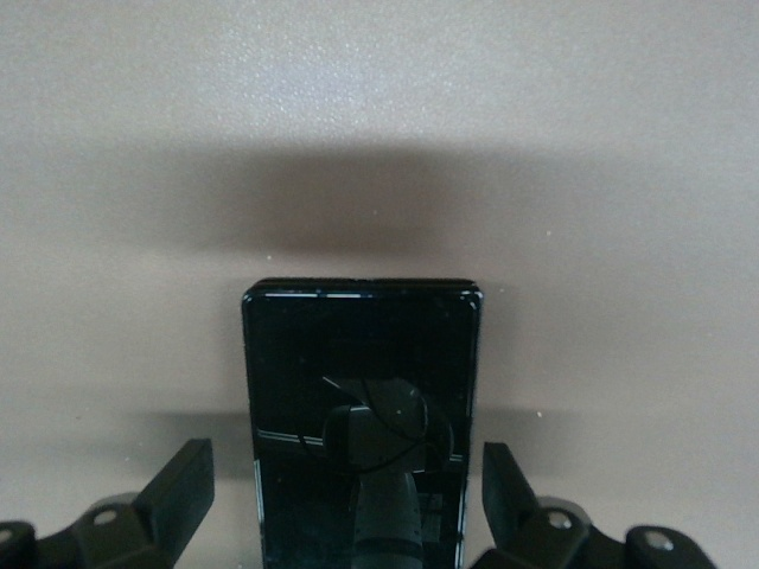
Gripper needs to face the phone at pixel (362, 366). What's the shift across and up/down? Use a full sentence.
The alignment correction needed for the phone at pixel (362, 366) in the gripper's own frame is 0.2 inches right and 1.5 inches up.
